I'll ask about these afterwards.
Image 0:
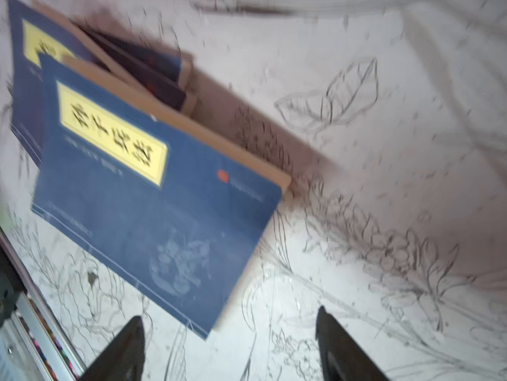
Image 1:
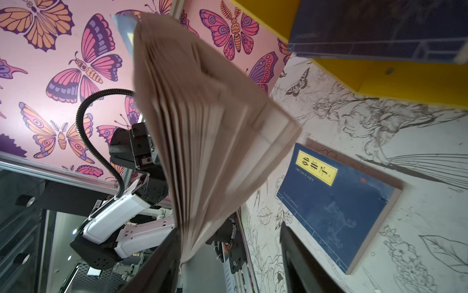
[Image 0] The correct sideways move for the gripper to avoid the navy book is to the right.
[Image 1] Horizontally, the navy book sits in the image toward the right.
